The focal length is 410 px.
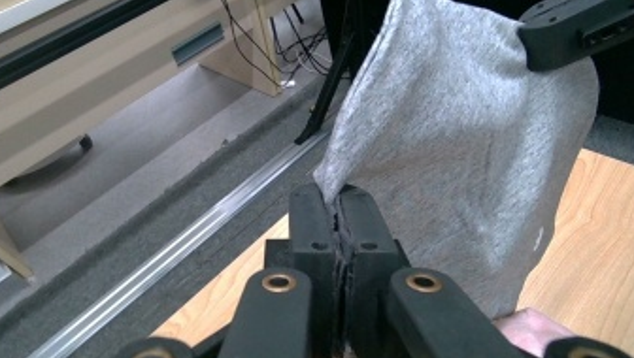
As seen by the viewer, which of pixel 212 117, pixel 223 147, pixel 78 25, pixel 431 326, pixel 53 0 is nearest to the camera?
pixel 431 326

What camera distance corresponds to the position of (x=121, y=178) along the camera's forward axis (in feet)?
4.959

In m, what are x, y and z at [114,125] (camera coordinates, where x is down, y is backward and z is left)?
(-0.239, -1.754, 0.900)

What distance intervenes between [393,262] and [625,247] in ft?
1.560

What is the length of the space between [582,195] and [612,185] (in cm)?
3.8

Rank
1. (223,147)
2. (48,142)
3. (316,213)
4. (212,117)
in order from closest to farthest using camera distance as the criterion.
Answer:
(316,213) → (48,142) → (223,147) → (212,117)

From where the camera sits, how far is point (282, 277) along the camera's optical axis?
7.4cm

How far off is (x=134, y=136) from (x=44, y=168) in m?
0.392

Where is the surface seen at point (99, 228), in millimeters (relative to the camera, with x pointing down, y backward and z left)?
(172, -1347, 752)

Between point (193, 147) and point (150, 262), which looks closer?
point (150, 262)

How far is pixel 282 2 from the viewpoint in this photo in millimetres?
1591

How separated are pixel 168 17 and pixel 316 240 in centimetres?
137.4

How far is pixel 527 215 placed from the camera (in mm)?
193

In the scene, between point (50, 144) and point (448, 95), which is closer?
point (448, 95)

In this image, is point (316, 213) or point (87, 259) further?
point (87, 259)

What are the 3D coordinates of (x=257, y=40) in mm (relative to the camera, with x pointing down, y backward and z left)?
(-535, -1587, 233)

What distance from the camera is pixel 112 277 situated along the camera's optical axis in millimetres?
1207

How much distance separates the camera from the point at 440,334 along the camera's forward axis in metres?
0.059

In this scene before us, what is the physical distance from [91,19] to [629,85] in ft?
4.318

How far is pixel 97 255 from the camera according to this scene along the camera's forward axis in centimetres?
127.3

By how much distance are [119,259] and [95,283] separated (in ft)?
0.331

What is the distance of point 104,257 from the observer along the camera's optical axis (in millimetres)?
1265

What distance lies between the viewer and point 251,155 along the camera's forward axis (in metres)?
1.510
